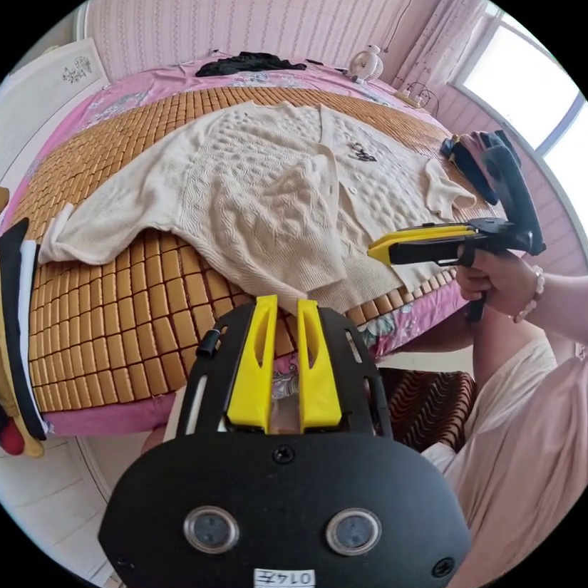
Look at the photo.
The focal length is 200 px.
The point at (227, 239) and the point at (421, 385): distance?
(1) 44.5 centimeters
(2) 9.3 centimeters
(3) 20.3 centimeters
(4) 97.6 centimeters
1
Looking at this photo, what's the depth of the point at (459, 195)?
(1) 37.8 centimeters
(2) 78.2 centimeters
1
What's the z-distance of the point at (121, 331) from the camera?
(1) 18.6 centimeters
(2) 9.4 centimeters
1
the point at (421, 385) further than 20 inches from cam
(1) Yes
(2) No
2
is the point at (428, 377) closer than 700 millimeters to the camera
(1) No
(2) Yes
2
